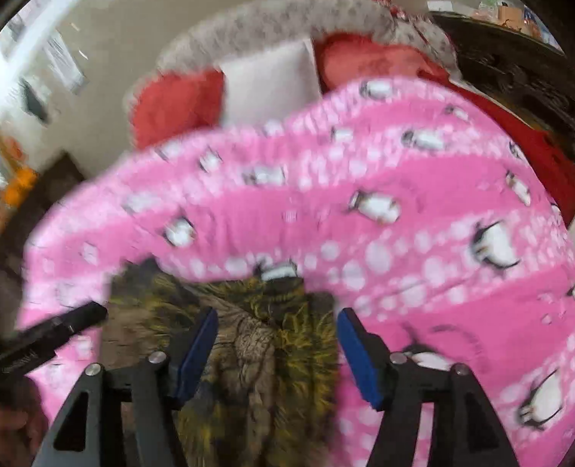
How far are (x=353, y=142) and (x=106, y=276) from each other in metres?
0.377

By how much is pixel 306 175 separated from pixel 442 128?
195 millimetres

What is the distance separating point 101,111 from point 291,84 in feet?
4.213

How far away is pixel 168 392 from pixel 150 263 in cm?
19.6

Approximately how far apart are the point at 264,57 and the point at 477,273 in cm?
78.4

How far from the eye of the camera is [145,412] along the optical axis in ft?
0.137

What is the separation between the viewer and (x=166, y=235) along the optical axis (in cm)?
24.3

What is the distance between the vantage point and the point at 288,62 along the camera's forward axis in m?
0.582

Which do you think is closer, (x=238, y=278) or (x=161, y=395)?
(x=161, y=395)

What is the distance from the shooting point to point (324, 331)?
154 mm

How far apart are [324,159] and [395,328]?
202mm

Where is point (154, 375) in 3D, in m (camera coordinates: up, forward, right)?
(-0.047, 0.058, -0.044)

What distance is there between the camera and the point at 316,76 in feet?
1.956

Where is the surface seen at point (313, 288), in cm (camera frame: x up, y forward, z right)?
(-4.4, 18.3, 2.1)

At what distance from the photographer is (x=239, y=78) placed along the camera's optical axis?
60.3 cm

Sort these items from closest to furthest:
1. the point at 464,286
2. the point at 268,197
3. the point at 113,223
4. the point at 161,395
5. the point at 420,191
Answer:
the point at 161,395 < the point at 464,286 < the point at 420,191 < the point at 268,197 < the point at 113,223

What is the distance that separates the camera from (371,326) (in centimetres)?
15.5

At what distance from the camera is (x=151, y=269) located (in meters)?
0.212

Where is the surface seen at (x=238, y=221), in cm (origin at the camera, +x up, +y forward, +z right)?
(1.2, 22.6, -4.7)

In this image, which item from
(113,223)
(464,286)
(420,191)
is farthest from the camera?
(113,223)

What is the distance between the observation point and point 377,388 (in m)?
0.062

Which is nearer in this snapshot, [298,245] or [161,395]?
[161,395]
